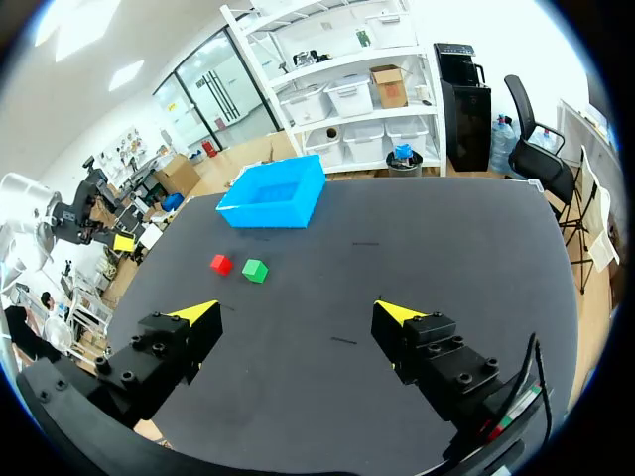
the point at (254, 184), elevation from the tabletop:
2.3cm
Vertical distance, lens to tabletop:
27.6cm
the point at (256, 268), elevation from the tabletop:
2.6cm
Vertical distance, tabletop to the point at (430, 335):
19.2cm
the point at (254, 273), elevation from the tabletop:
2.6cm
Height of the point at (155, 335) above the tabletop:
23.2cm
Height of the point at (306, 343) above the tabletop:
0.0cm
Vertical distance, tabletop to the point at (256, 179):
3.2cm
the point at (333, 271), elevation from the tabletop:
0.0cm
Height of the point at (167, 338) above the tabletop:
22.9cm
